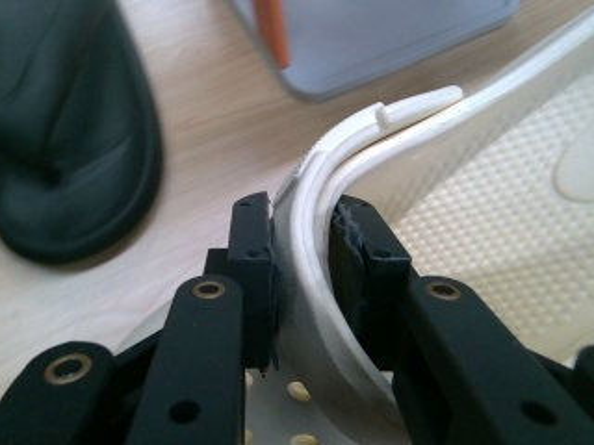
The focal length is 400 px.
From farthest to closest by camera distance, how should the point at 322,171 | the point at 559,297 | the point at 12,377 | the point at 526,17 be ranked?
the point at 526,17 > the point at 12,377 > the point at 559,297 > the point at 322,171

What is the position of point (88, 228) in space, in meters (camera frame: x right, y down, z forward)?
(-0.123, 0.004, 0.227)

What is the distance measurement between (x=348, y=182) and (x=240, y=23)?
0.871 feet

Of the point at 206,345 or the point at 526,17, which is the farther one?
the point at 526,17

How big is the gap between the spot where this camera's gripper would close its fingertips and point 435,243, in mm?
82

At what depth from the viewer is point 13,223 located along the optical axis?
218 mm

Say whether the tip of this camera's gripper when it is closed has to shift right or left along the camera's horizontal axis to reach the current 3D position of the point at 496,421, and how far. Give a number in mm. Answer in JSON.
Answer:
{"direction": "right", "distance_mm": 24}

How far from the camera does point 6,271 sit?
0.225m

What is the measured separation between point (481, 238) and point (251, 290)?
121 millimetres

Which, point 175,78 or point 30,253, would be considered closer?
point 30,253

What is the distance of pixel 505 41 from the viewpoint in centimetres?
37.9

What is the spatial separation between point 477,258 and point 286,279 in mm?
107

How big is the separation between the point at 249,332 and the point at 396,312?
31mm

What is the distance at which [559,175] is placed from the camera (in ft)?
0.549

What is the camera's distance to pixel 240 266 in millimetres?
81

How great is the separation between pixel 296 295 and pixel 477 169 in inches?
4.41

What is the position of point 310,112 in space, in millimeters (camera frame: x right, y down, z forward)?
(10, -84, 309)

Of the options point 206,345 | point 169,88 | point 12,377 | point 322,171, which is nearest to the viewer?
point 206,345

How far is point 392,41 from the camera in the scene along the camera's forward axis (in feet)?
1.114

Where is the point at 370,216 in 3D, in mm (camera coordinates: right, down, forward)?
(17, -2, 98)

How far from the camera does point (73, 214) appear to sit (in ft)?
0.748

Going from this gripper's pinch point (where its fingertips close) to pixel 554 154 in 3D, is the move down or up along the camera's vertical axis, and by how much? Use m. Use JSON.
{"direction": "up", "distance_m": 0.029}

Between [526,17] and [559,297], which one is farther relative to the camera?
[526,17]

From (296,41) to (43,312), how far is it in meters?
0.264

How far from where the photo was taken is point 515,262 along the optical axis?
0.554 feet

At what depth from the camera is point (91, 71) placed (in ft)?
0.845

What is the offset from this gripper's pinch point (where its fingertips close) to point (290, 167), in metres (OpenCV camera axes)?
(-0.005, -0.041, 0.177)
